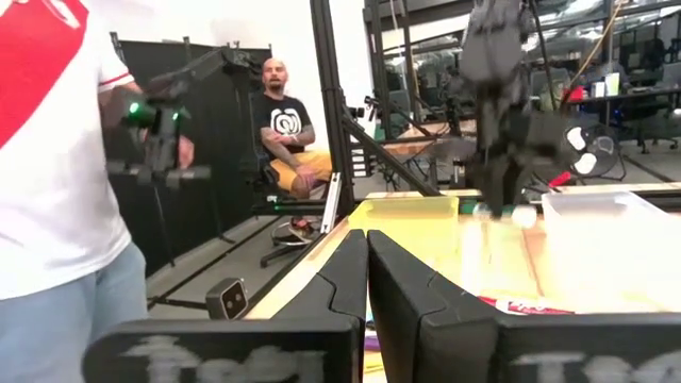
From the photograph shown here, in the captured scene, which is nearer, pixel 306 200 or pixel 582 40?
pixel 306 200

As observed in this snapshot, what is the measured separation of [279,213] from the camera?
95.2 centimetres

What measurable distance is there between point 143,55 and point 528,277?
10.524ft

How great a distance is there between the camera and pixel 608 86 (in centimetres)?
348.7

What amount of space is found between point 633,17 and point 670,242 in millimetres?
4278

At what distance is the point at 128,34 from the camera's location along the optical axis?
2.873 meters

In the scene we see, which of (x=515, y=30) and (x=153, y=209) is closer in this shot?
(x=515, y=30)

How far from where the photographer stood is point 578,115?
3.615m

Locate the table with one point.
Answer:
[311, 279]

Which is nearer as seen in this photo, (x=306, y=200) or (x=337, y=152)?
(x=337, y=152)

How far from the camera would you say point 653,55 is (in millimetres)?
3478

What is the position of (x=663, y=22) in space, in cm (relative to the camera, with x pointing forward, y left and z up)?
(341.1, -322.0, 168.2)

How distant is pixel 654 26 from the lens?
3.437 metres

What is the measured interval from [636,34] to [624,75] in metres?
0.404

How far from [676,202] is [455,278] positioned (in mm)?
472

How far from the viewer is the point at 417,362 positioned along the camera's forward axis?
63mm

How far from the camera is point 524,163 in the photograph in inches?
16.45

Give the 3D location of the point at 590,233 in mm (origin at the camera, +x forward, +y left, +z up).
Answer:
(579, -424, -70)
